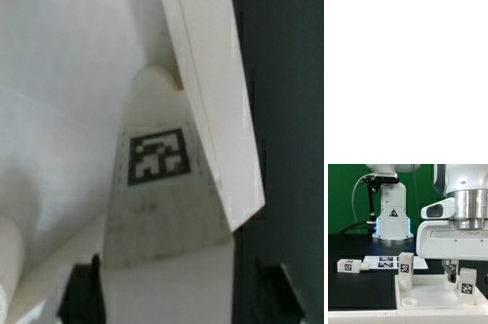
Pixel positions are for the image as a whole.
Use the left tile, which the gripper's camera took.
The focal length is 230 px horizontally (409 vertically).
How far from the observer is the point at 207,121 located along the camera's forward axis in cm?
11.5

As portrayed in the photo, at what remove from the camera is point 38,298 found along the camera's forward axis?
13.7 centimetres

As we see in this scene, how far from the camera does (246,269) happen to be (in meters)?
0.181

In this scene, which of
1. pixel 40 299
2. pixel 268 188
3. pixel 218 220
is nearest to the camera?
pixel 218 220

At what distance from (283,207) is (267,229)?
14 mm

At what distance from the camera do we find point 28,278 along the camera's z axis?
0.152m

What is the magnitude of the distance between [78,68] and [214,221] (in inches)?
3.89

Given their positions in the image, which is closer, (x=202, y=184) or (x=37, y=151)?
(x=202, y=184)

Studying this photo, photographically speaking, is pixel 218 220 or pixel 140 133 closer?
pixel 218 220

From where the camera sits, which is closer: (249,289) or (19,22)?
(19,22)

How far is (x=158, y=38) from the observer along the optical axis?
12.8 centimetres

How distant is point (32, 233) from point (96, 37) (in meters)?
0.088

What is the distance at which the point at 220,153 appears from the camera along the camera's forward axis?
4.74 inches

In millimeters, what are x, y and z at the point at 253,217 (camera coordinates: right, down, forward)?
(66, 24, 168)

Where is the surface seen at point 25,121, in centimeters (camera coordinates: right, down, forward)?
(-8.1, -1.3, 13.3)

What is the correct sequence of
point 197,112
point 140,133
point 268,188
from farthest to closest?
point 268,188
point 197,112
point 140,133

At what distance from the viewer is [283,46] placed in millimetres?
136

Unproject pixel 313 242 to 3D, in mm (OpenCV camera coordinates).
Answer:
(117, 37, 181)

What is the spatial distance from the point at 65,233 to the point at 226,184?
107 mm

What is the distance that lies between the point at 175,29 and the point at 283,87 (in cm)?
8.2

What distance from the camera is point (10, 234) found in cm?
14.8

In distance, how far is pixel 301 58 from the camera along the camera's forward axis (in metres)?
0.139
